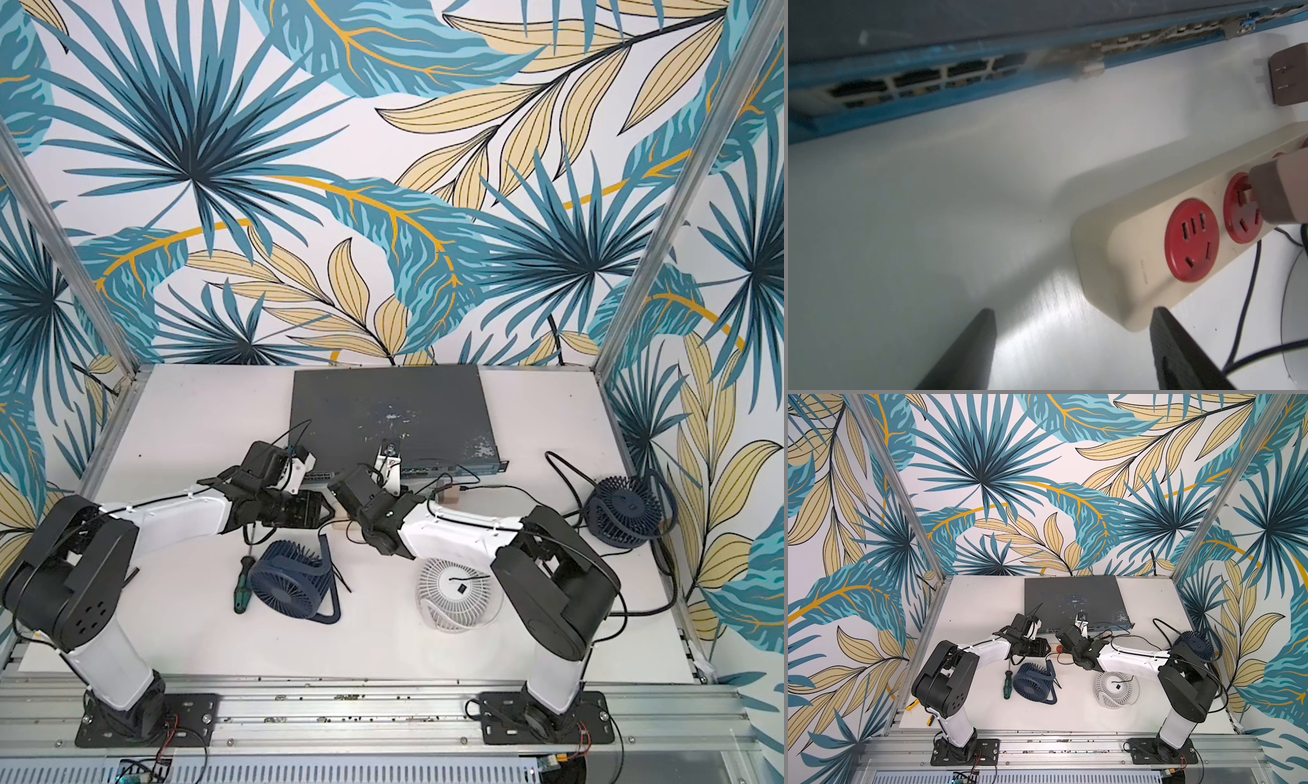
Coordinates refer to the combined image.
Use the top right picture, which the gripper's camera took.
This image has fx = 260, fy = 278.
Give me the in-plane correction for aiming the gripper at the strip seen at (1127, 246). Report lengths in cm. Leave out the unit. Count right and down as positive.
(2.3, -1.6)
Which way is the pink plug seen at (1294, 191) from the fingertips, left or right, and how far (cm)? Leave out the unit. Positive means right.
9.6
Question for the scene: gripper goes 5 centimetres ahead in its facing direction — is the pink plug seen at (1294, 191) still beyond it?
no
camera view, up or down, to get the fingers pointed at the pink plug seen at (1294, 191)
up
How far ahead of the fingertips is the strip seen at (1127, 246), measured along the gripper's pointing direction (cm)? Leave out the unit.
1.9
